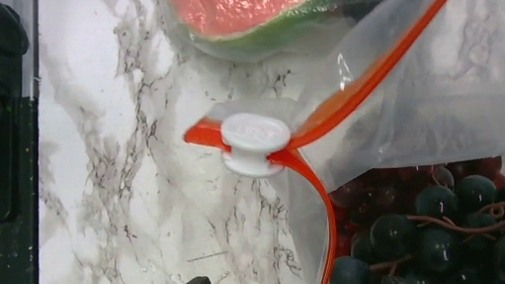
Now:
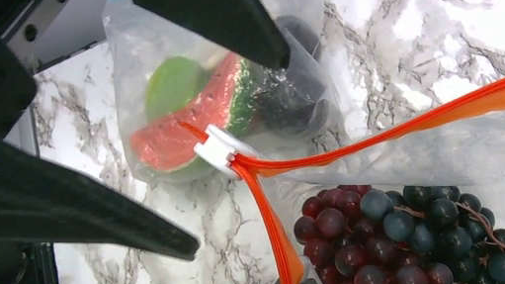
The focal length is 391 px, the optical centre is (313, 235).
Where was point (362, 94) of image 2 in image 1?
[460, 16]
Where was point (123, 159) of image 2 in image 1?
[148, 17]
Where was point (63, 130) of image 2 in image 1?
out of view
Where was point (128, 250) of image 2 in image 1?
[135, 130]
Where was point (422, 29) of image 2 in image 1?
out of view
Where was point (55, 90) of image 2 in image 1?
out of view
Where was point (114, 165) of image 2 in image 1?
[135, 22]
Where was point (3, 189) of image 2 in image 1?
moved
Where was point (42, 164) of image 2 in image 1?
moved
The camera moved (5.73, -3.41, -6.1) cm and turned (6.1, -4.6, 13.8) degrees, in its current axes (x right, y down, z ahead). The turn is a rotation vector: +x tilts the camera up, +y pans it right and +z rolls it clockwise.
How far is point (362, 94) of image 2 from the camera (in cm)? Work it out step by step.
Match in image 1: (460, 16)
Lens distortion: small
Without the rotation = (460, 16) rotated by (-6.1, 4.6, -13.8) degrees = (436, 31)
Parallax in x = 436 − 362 = 74 px
Pixels from centre = 436 − 313 = 123 px
Depth = (focal length × move right − pixels from centre × move ahead) ÷ parallax = (391 × 5.73 − 123 × (-6.1)) ÷ 74 = (2240.43 − (-750.3)) ÷ 74 = 2990.73 ÷ 74 = 40.4 cm
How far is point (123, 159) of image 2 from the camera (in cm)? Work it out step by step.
Match in image 1: (148, 17)
Lens distortion: small
Without the rotation = (148, 17) rotated by (-6.1, 4.6, -13.8) degrees = (152, 112)
Parallax in y = 112 − 159 = -47 px
Pixels from centre = 112 − 235 = -123 px
Depth = (focal length × move down − pixels from centre × move ahead) ÷ parallax = (391 × (-3.41) − (-123) × (-6.1)) ÷ (-47) = (-1333.31 − 750.3) ÷ (-47) = -2083.61 ÷ (-47) = 44.3 cm
